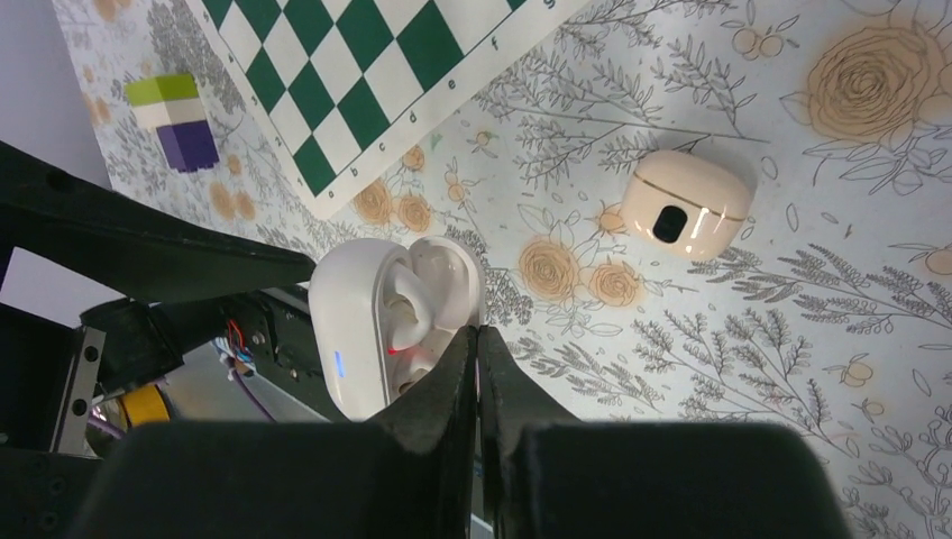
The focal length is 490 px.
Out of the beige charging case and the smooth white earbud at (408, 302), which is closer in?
smooth white earbud
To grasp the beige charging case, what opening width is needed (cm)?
5.1
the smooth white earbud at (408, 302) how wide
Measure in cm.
1.3
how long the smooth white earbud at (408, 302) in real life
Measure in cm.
2.2
